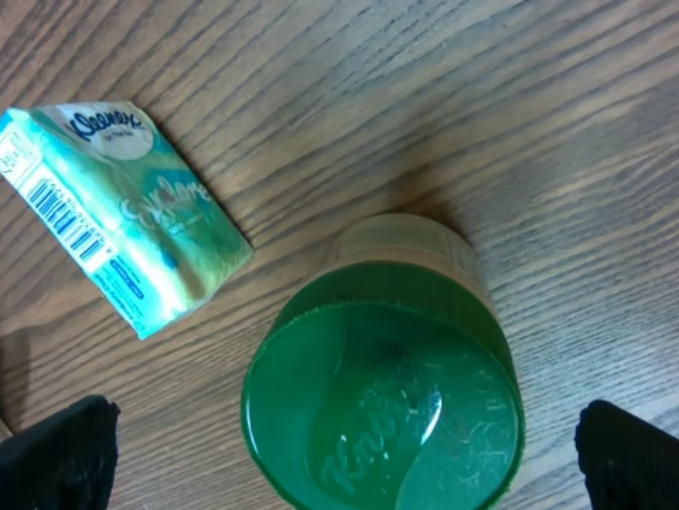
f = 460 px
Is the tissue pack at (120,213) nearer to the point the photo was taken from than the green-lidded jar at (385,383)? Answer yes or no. No
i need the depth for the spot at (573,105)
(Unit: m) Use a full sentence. From the lens, the spot at (573,105) is about 0.151m away.
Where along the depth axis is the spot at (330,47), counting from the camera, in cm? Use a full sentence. From the viewpoint of this photo, the spot at (330,47) is 16.0cm away.
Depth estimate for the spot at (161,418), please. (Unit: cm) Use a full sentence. The camera sees the spot at (161,418) at a depth of 22.5cm.
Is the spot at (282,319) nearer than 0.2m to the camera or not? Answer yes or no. Yes
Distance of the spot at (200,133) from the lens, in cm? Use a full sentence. Relative to the camera, the spot at (200,133) sits at a depth of 17.8cm.
